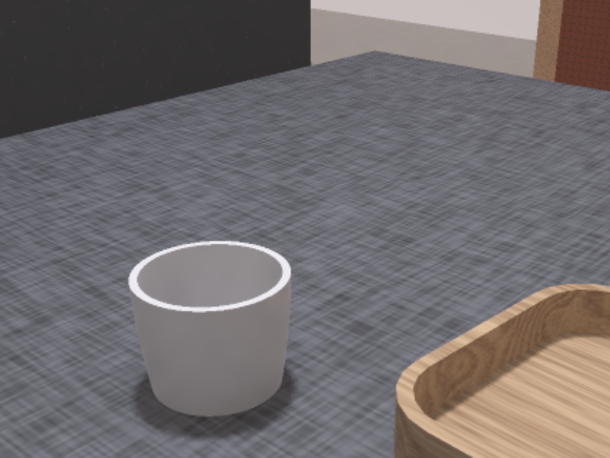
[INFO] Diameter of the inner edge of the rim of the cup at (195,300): 0.059 meters
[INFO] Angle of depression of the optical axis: 23 deg
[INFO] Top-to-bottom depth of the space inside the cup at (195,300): 0.044 meters
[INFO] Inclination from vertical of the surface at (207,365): 5 deg
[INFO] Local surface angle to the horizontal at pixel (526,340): 89 deg
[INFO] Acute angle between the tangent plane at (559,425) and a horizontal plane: 0 deg
